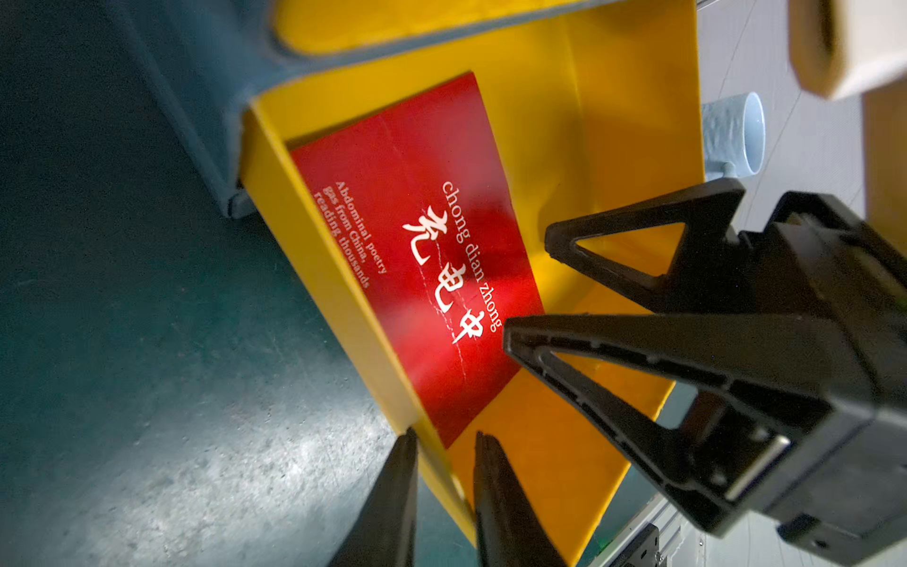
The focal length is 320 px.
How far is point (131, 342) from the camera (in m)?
0.14
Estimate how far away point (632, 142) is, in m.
0.19
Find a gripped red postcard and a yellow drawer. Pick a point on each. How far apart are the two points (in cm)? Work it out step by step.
Gripped red postcard: pixel (404, 178), depth ≈ 12.7 cm
Yellow drawer: pixel (587, 79), depth ≈ 18.8 cm
Gap across the image ≈ 12.3 cm
Depth gap = 18.8 - 12.7 = 6.1 cm
Total distance = sqrt(gap across the image^2 + depth gap^2) = sqrt(12.3^2 + 6.1^2) = 13.7 cm
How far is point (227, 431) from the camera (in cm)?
15.7
